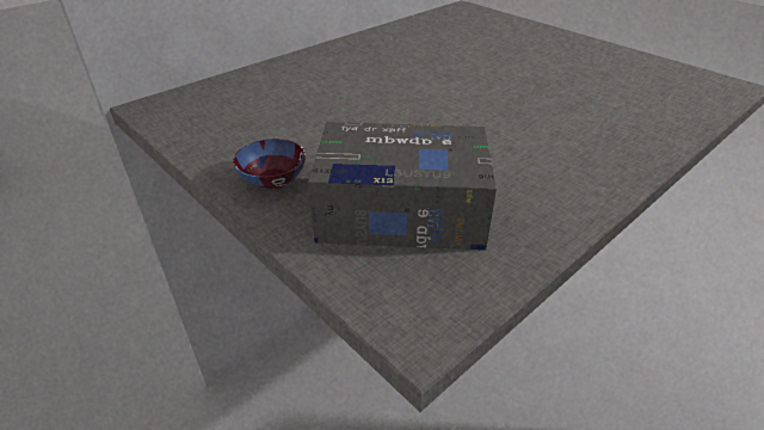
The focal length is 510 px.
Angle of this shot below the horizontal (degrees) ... 39 degrees
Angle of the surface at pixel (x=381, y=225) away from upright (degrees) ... 0 degrees
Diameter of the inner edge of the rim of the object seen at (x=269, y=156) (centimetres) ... 8.8 centimetres
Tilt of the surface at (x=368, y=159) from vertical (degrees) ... 90 degrees
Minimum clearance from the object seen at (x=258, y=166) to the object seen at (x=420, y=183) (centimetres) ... 3.0 centimetres
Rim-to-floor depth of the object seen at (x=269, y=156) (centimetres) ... 3.3 centimetres
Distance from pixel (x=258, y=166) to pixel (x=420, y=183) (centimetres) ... 26.5 centimetres
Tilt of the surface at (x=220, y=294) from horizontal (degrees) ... 90 degrees
